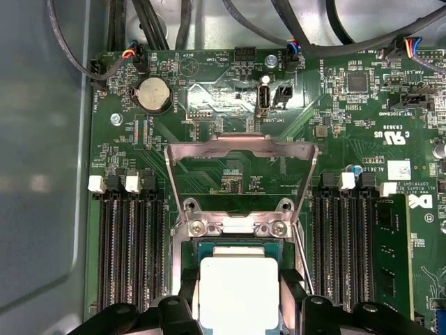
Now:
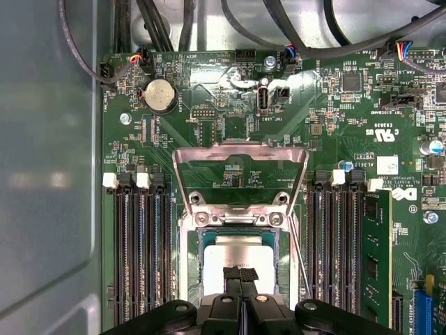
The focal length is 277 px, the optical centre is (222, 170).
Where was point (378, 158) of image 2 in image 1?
[389, 162]
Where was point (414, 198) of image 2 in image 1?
[430, 206]
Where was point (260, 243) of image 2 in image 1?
[262, 254]
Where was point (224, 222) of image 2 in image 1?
[221, 232]
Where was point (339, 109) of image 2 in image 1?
[345, 111]
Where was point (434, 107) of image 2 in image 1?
[445, 108]
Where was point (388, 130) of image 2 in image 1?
[398, 133]
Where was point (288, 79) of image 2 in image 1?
[290, 79]
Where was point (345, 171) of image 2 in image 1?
[355, 175]
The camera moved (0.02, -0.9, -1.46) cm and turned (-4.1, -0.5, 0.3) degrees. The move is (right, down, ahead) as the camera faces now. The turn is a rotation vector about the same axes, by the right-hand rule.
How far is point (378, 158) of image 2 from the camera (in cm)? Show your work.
Same point in image 1: (389, 162)
Lens distortion: small
Without the rotation = (389, 162) rotated by (4.1, 0.5, -0.3) degrees = (393, 141)
Parallax in y = 141 − 158 = -17 px
Pixels from centre = 141 − 170 = -29 px
Depth = (focal length × move down − pixels from centre × move ahead) / parallax = (277 × (-0.9) − (-29) × (-1.46)) / (-17) = (-249.3 − 42.34) / (-17) = -291.64 / (-17) = 17.2 cm
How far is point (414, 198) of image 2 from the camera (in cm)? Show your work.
Same point in image 1: (430, 206)
Lens distortion: small
Without the rotation = (430, 206) rotated by (4.1, 0.5, -0.3) degrees = (433, 185)
Parallax in x = 433 − 414 = 19 px
Pixels from centre = 433 − 222 = 211 px
Depth = (focal length × move right − pixels from centre × move ahead) / parallax = (277 × 0.02 − 211 × (-1.46)) / 19 = (5.54 − (-308.06)) / 19 = 313.6 / 19 = 16.5 cm
